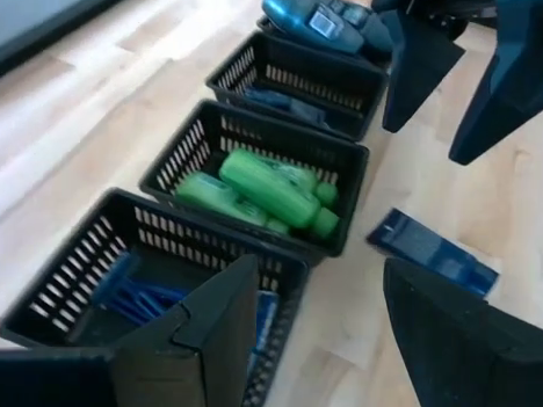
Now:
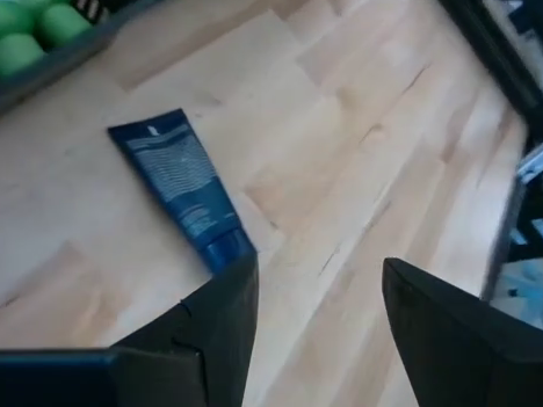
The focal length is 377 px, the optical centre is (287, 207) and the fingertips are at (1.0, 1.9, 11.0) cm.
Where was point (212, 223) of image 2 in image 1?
[460, 267]
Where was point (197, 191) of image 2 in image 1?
[438, 251]
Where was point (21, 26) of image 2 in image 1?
[321, 205]
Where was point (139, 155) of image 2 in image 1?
[394, 245]
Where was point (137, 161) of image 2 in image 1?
[395, 248]
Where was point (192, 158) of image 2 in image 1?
[419, 233]
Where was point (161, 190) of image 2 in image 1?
[417, 259]
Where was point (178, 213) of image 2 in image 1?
[436, 269]
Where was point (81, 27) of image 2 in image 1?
[334, 190]
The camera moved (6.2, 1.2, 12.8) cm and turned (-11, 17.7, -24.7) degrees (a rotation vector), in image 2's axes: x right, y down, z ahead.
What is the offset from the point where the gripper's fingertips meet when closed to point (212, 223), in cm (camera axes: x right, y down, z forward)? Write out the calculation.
In image 1: (460, 267)
Lens distortion: small
Without the rotation = (460, 267) rotated by (11, -17.7, 24.7) degrees = (312, 231)
Disparity in x = 312 - 212 = 100 px
Pixels from centre = 312 - 287 = 25 px
Depth = (focal length * move right - pixels from centre * move ahead) / disparity = (377 * 6.2 - 25 * 12.8) / 100 = (2337.4 - 320) / 100 = 2017.4 / 100 = 20.2 cm
Right of the camera = (x - centre x) * depth / focal length = (212 - 287) * 20.2 / 377 = -4.0 cm
Down from the camera = (y - centre y) * depth / focal length = (223 - 207) * 20.2 / 377 = 0.9 cm
From the fingertips = (right, down, depth) - fingertips = (-4.0, 0.9, 20.2) - (1.0, 1.9, 11.0) = (-5.0, -1.0, 9.2) cm
Between the fingers? no
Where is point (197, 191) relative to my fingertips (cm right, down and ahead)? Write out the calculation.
In image 1: (438, 251)
Lens distortion: small
Without the rotation = (438, 251) rotated by (11, -17.7, 24.7) degrees = (302, 210)
Disparity in x = 302 - 197 = 105 px
Pixels from centre = 302 - 287 = 15 px
Depth = (focal length * move right - pixels from centre * move ahead) / disparity = (377 * 6.2 - 15 * 12.8) / 105 = (2337.4 - 192) / 105 = 2145.4 / 105 = 20.4 cm
Right of the camera = (x - centre x) * depth / focal length = (197 - 287) * 20.4 / 377 = -4.9 cm
Down from the camera = (y - centre y) * depth / focal length = (191 - 207) * 20.4 / 377 = -0.9 cm
From the fingertips = (right, down, depth) - fingertips = (-4.9, -0.9, 20.4) - (1.0, 1.9, 11.0) = (-5.9, -2.8, 9.4) cm
Between the fingers? no
